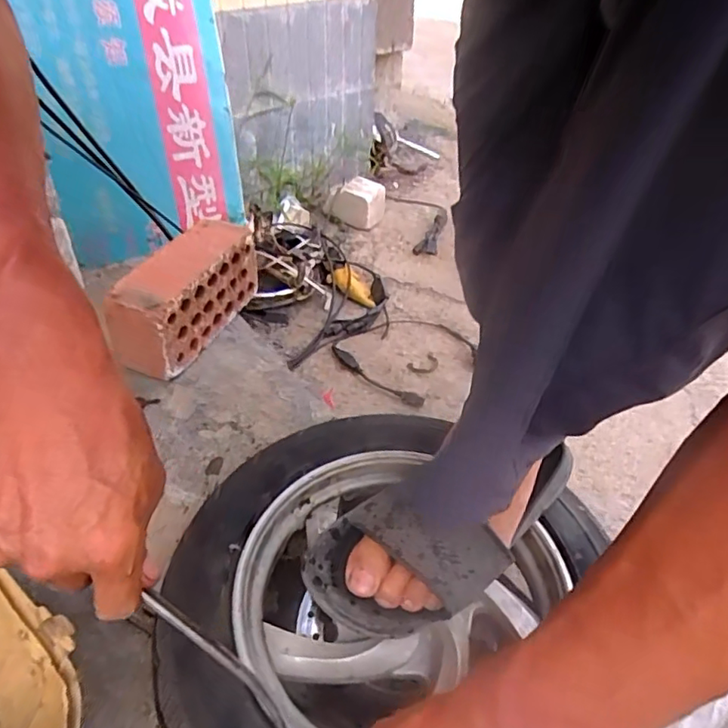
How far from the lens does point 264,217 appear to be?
1673 mm

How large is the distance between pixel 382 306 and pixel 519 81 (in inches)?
37.93

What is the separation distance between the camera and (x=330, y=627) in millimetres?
513

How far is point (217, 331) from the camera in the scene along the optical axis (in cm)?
81.2

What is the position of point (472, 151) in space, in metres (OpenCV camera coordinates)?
(0.124, -0.243, 0.650)

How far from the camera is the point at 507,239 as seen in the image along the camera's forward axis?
60.9 centimetres

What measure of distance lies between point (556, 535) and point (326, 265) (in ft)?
3.94

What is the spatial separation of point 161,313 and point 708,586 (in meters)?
0.62

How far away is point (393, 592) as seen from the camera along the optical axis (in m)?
0.42

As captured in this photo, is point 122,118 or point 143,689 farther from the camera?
point 122,118

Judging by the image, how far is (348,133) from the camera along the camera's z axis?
193.2cm

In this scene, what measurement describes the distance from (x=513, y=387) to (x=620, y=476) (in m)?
0.97

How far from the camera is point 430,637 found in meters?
0.45

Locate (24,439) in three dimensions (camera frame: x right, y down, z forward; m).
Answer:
(-0.153, 0.034, 0.256)

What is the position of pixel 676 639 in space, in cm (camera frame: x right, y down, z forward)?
(11.7, 10.3, 21.4)

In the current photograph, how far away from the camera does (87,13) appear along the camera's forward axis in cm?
78.5

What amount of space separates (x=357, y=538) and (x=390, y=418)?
0.17 meters

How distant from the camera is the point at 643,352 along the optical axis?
27.5 cm

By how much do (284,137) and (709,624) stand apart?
5.862ft

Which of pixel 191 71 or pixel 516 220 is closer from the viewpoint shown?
pixel 516 220

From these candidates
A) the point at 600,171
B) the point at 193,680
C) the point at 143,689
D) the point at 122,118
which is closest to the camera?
the point at 600,171

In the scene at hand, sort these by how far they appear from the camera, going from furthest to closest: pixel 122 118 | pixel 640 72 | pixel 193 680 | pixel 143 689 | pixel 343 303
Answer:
pixel 343 303 > pixel 122 118 > pixel 143 689 > pixel 193 680 > pixel 640 72

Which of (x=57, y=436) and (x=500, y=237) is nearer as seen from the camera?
(x=57, y=436)
